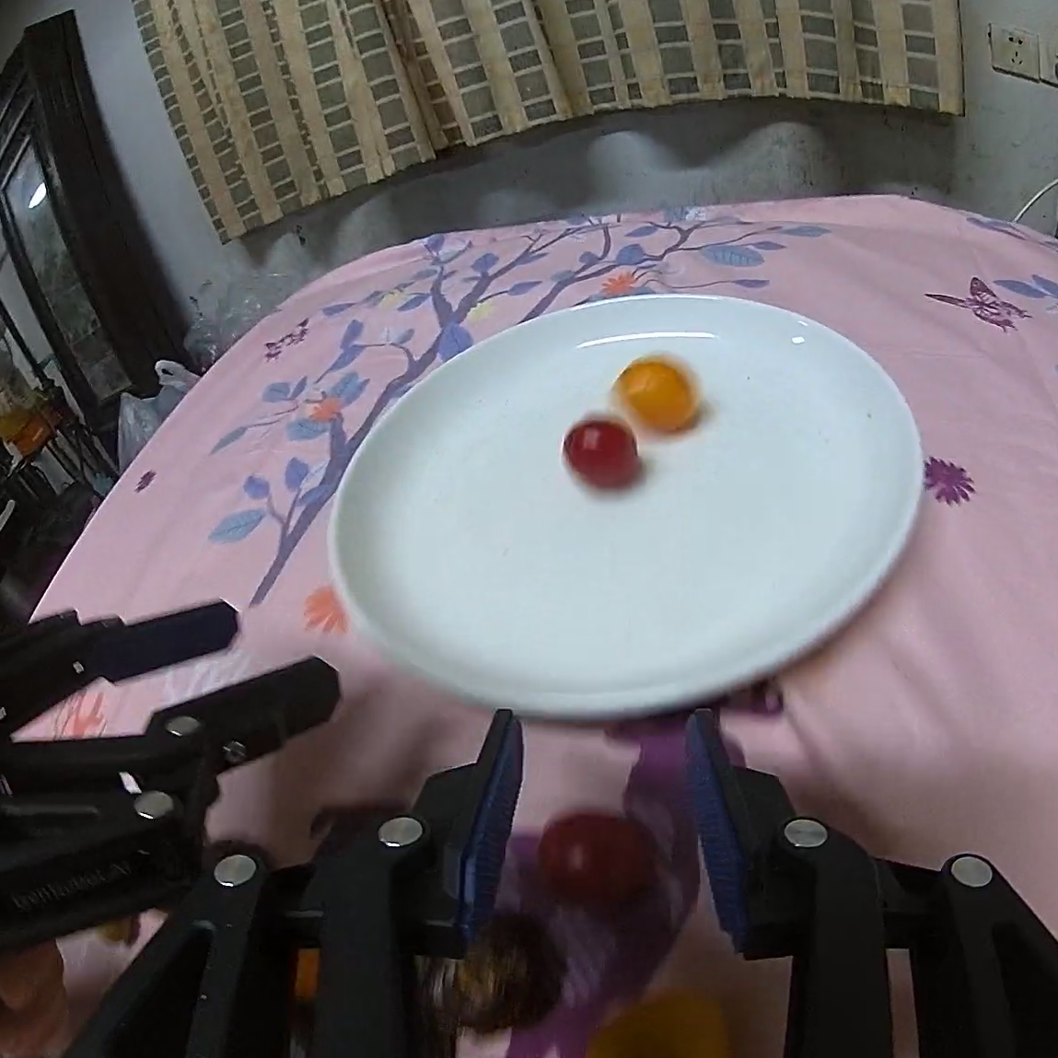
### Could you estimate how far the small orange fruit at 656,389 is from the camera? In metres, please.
It's 0.245 metres away.

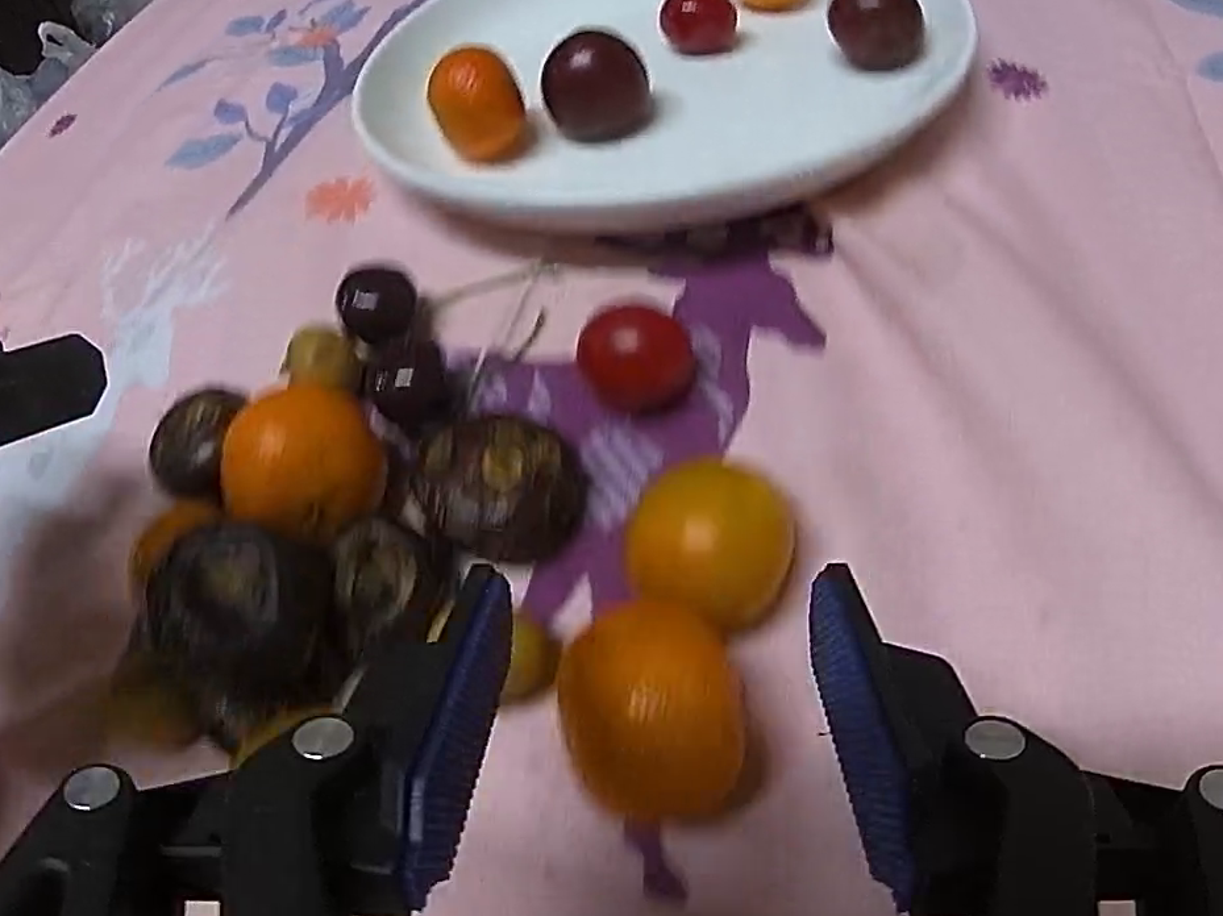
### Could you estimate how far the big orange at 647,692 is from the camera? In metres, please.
It's 0.135 metres away.

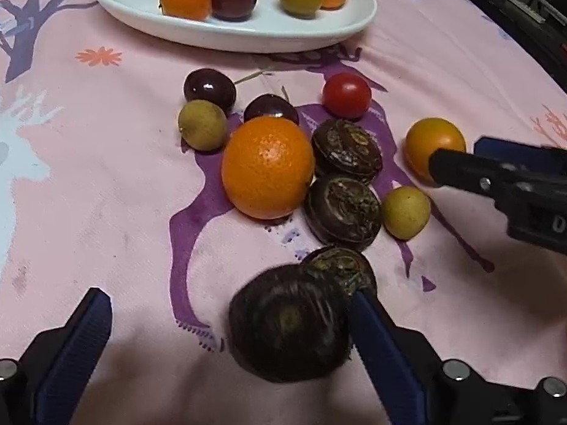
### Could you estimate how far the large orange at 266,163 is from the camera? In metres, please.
It's 0.152 metres away.

